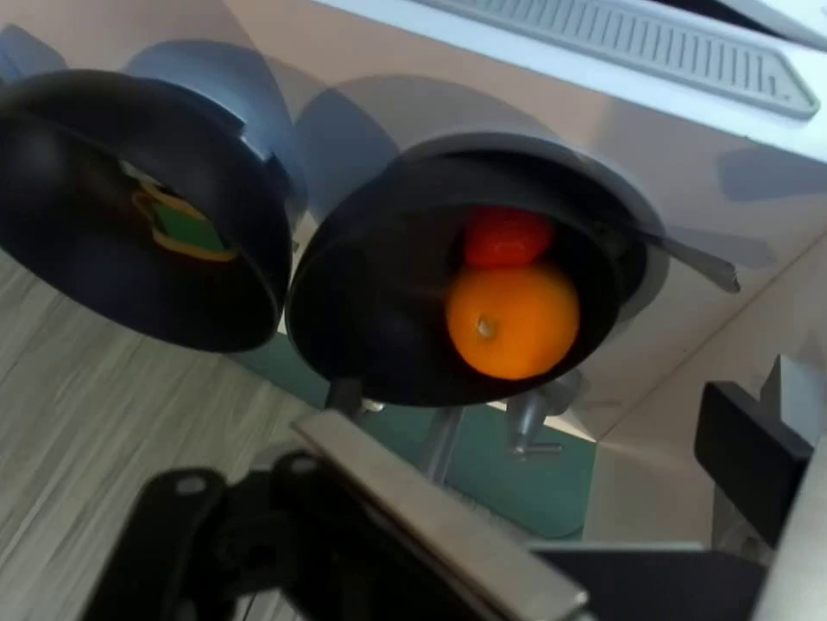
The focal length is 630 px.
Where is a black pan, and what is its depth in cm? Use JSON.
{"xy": [378, 266], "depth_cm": 36.2}
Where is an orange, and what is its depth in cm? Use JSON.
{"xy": [513, 305], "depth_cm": 33.4}
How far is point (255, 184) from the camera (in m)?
0.290
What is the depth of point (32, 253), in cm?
35.6
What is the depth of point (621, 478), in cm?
42.7
